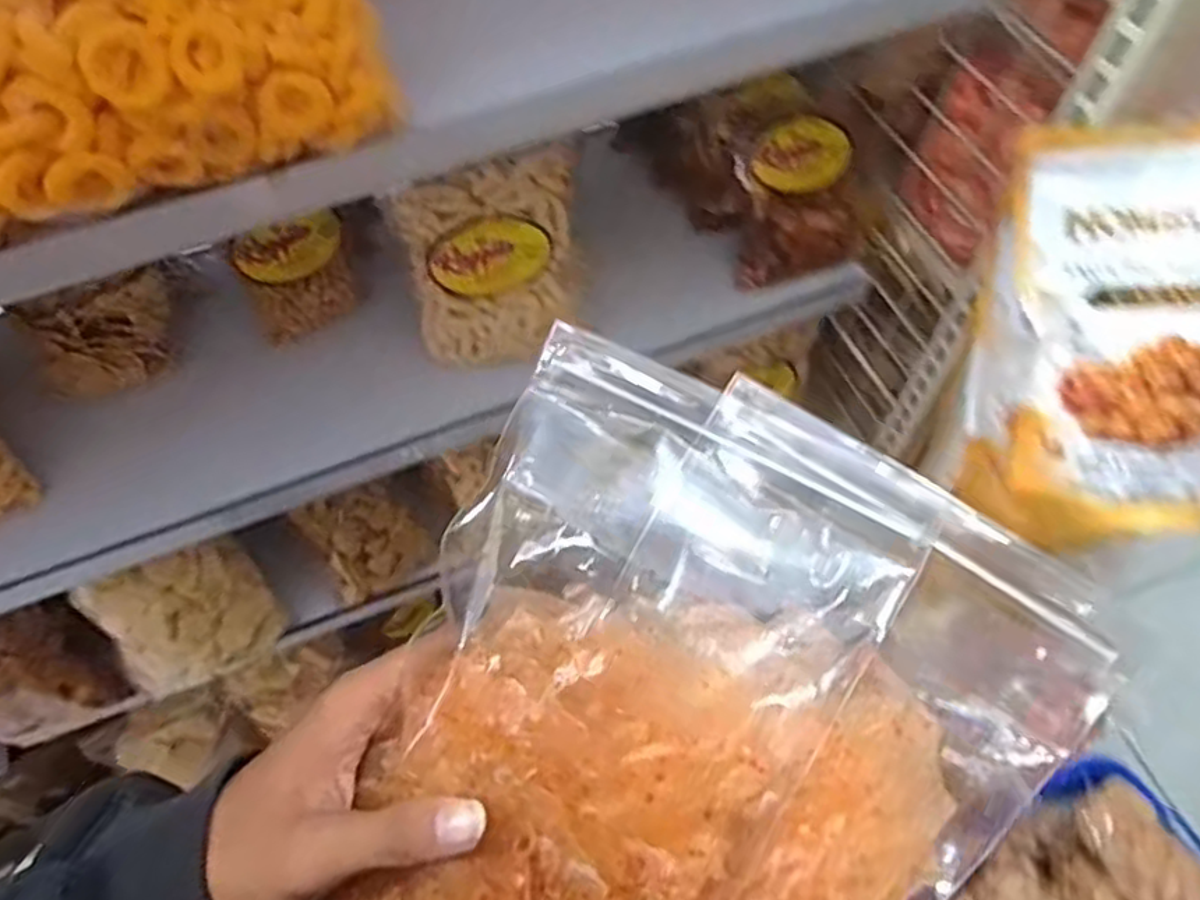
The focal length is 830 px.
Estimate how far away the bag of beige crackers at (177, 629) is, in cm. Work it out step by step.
Edge pixels: (113, 647), (268, 585)
True size ≈ 16.5 cm
Apparent size = √((268 − 113)² + (647 − 585)²) = 167 px
Distance = focal length × true size ÷ apparent size = 830 × 16.5 ÷ 167 = 82.0 cm
